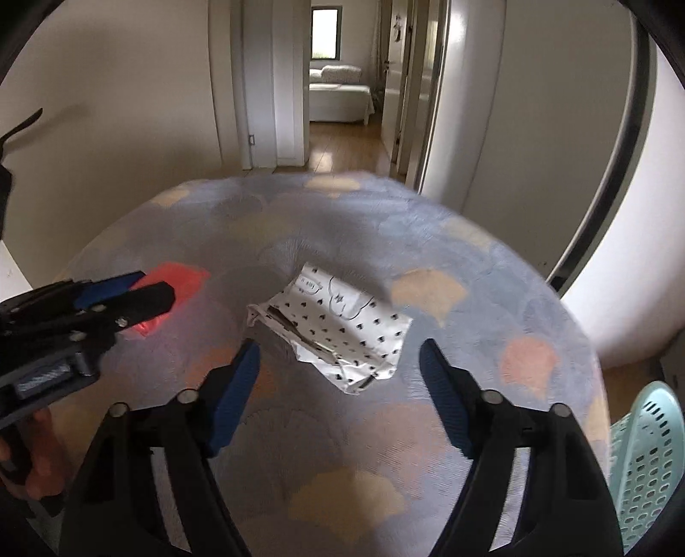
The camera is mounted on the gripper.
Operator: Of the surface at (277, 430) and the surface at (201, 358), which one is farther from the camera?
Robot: the surface at (201, 358)
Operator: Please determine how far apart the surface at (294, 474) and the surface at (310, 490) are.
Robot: 12 mm
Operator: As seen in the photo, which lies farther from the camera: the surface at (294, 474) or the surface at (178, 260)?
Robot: the surface at (178, 260)
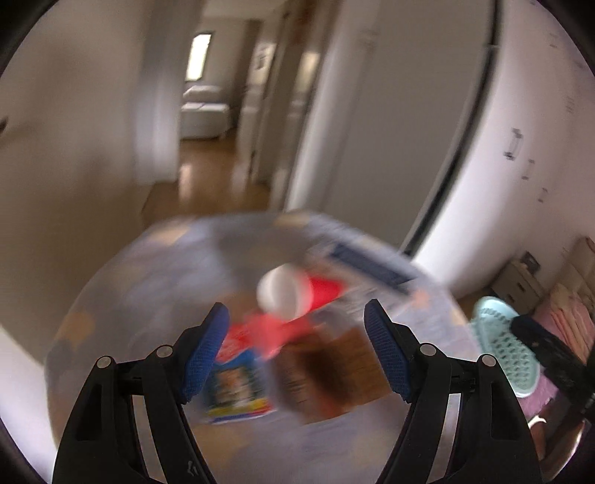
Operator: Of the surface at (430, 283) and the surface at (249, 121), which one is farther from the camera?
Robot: the surface at (249, 121)
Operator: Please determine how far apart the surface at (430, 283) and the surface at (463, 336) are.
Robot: 116 mm
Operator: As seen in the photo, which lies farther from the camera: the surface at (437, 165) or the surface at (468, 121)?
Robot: the surface at (437, 165)
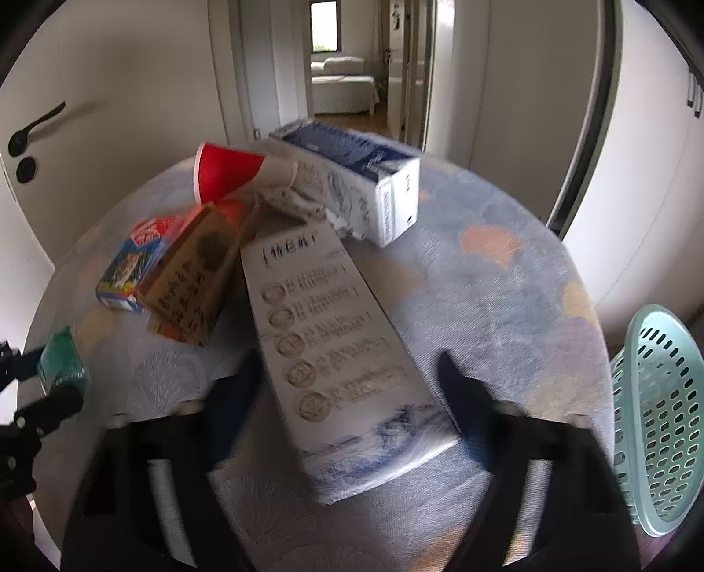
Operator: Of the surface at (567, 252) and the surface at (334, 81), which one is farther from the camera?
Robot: the surface at (334, 81)
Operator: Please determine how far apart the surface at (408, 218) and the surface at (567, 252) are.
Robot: 157 mm
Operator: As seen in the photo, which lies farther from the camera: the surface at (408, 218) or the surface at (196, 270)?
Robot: the surface at (408, 218)
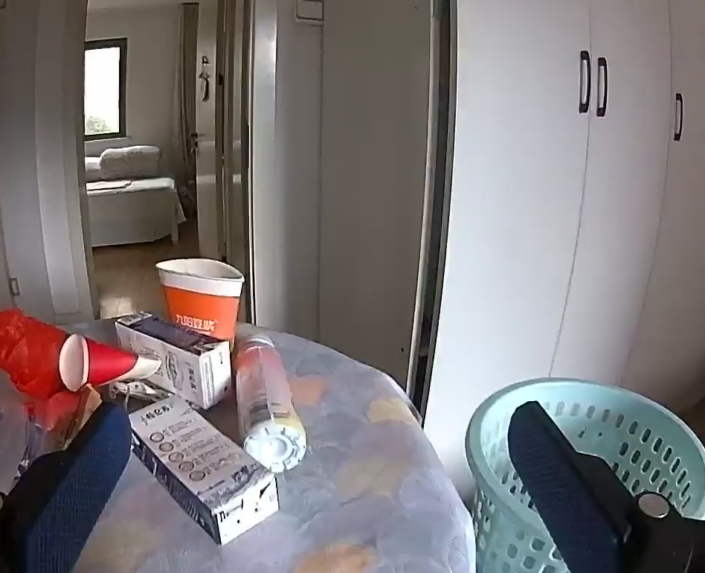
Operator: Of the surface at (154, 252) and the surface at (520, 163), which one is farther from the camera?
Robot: the surface at (154, 252)
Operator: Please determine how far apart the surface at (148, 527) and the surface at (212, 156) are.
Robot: 2624 mm
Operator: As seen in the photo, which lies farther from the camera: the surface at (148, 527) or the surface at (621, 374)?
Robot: the surface at (621, 374)
